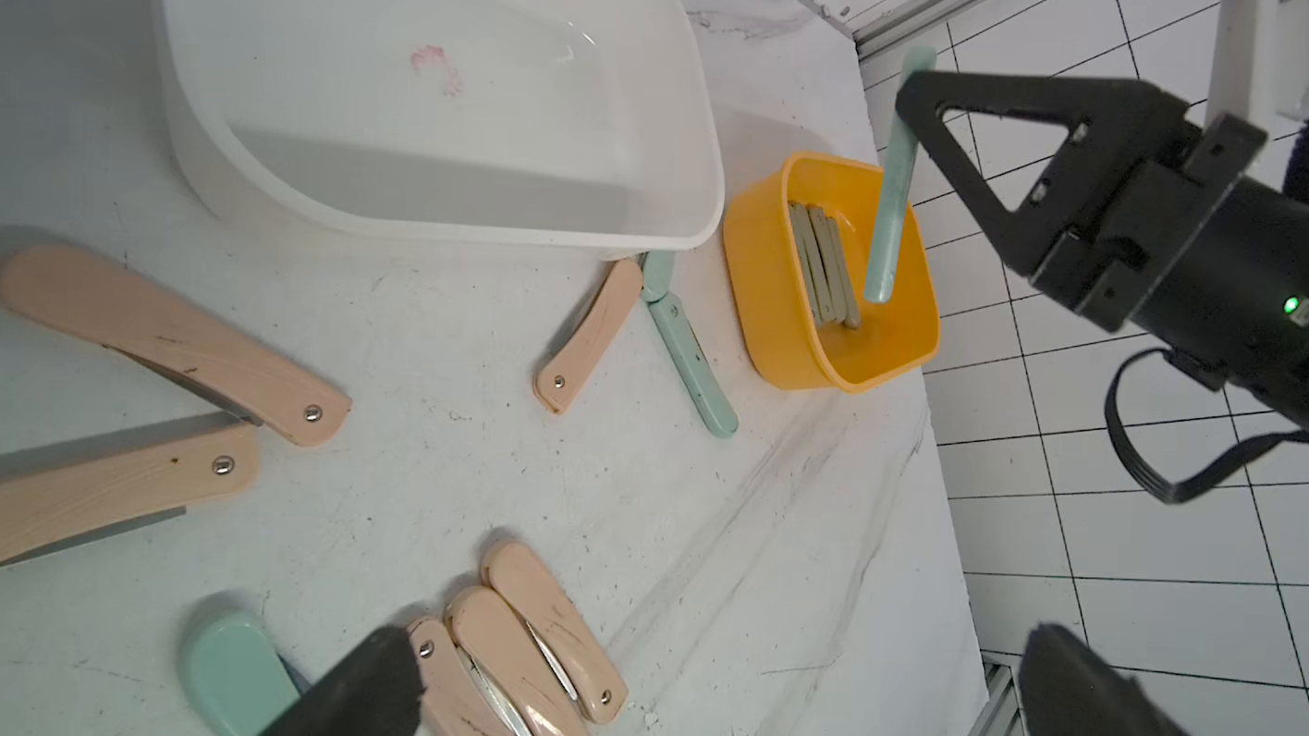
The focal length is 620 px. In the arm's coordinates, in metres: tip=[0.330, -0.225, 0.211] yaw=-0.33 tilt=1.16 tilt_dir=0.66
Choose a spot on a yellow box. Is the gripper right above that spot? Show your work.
Yellow box: at (800, 357)
Going straight down, the gripper lands at: (265, 618)
Error right in the image ≈ 0.267 m
Error up in the image ≈ 0.139 m
Image right, in the arm's axes = (cos(yaw), sin(yaw)) = (cos(-0.33), sin(-0.33)) = (0.946, -0.324)
Image up, in the arm's axes = (-sin(yaw), cos(yaw)) = (0.324, 0.946)
Move = error right * image right + error up * image up = 0.267 * (0.946, -0.324) + 0.139 * (0.324, 0.946) = (0.298, 0.045) m
Target = tip + move = (0.330, -0.225) + (0.298, 0.045) = (0.628, -0.180) m
Length of the move = sqrt(0.298^2 + 0.045^2) = 0.301 m
Lined up (within 0.02 m)? 0.301 >= 0.02, so no
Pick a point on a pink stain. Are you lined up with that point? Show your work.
Pink stain: at (430, 56)
Going straight down, the gripper lands at: (265, 618)
Error right in the image ≈ 0.014 m
Error up in the image ≈ 0.227 m
Image right, in the arm's axes = (cos(yaw), sin(yaw)) = (cos(-0.33), sin(-0.33)) = (0.946, -0.324)
Image up, in the arm's axes = (-sin(yaw), cos(yaw)) = (0.324, 0.946)
Move = error right * image right + error up * image up = 0.014 * (0.946, -0.324) + 0.227 * (0.324, 0.946) = (0.087, 0.210) m
Target = tip + move = (0.330, -0.225) + (0.087, 0.210) = (0.417, -0.015) m
Length of the move = sqrt(0.087^2 + 0.210^2) = 0.227 m
Lined up (within 0.02 m)? 0.227 >= 0.02, so no
